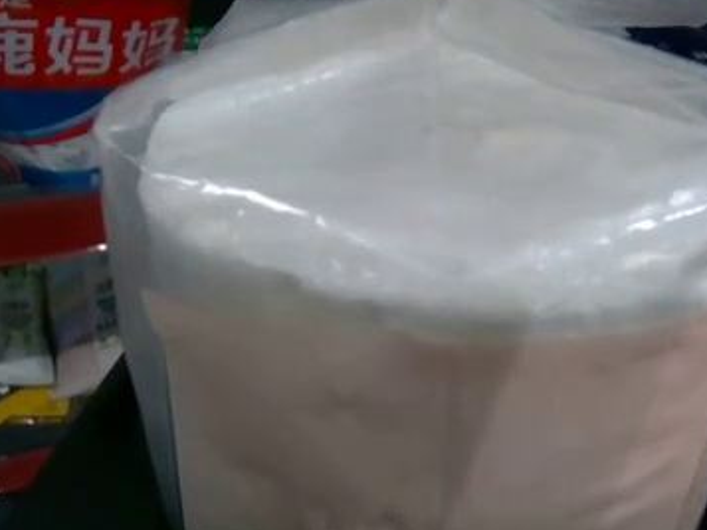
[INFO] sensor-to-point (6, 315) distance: 0.712 m
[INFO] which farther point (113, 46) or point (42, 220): point (42, 220)
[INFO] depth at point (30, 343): 0.706 m
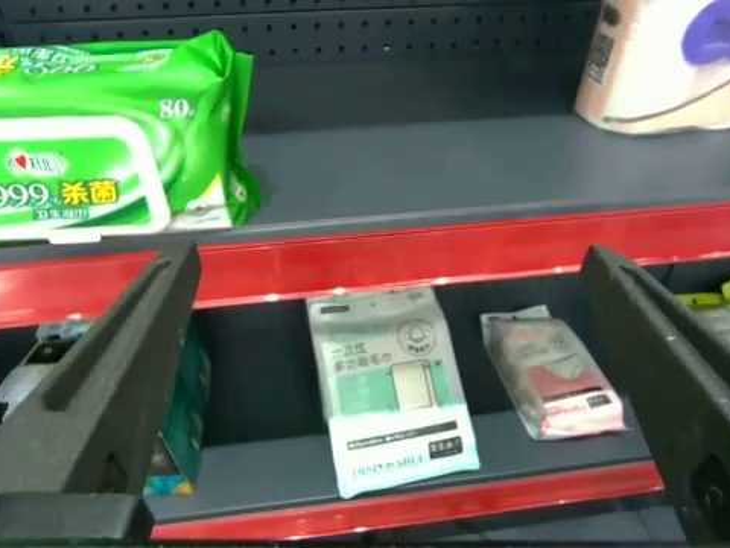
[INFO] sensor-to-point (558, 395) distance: 0.631 m
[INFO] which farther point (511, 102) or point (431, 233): point (511, 102)
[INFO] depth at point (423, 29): 0.520 m
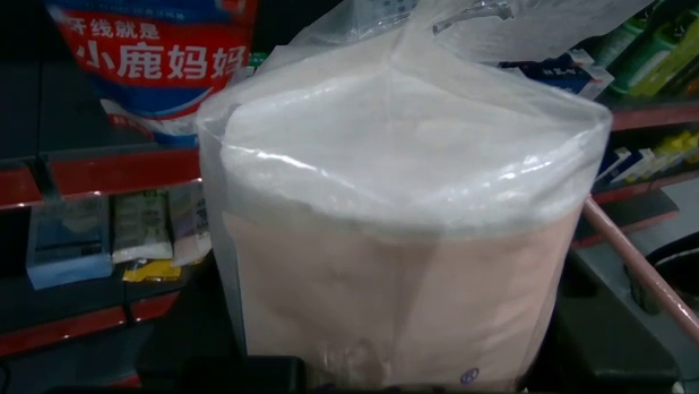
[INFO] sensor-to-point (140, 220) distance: 0.698 m
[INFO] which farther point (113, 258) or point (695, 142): point (695, 142)
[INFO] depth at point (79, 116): 0.377 m
